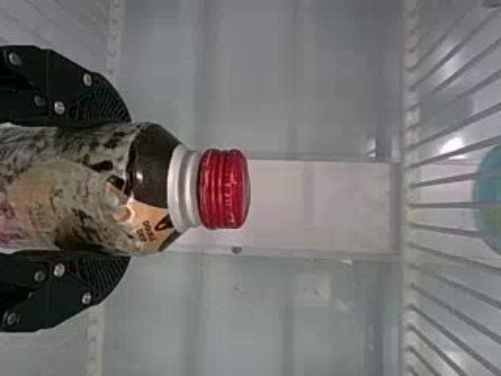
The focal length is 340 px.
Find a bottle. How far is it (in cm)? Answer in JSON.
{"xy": [104, 188], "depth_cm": 13.7}
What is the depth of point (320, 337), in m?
0.311
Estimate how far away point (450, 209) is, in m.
0.237
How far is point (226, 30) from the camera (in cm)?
33.7
